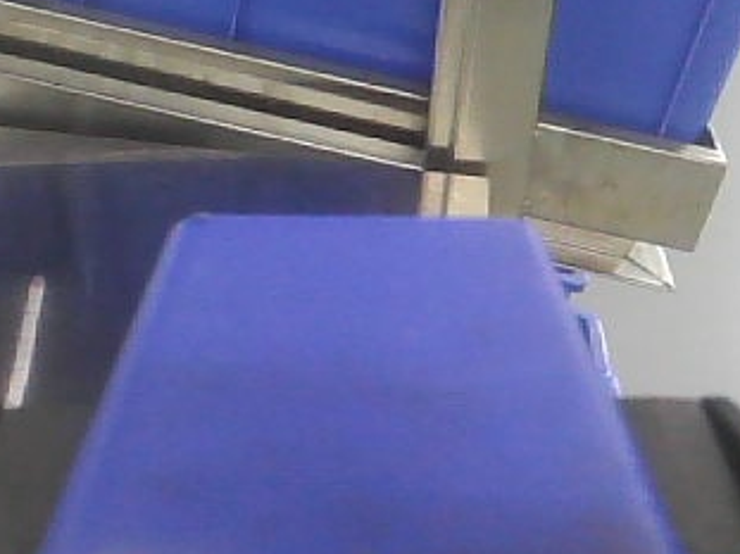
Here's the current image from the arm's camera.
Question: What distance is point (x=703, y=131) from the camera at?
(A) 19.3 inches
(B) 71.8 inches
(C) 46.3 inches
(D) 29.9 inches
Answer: (D) 29.9 inches

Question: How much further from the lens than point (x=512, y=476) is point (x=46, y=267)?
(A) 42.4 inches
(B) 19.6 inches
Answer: (B) 19.6 inches

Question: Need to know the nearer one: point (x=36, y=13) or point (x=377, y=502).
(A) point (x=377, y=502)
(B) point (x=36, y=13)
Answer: (A) point (x=377, y=502)

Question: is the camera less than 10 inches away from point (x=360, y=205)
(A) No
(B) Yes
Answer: (A) No

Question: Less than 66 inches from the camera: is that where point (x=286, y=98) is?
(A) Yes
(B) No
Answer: (A) Yes

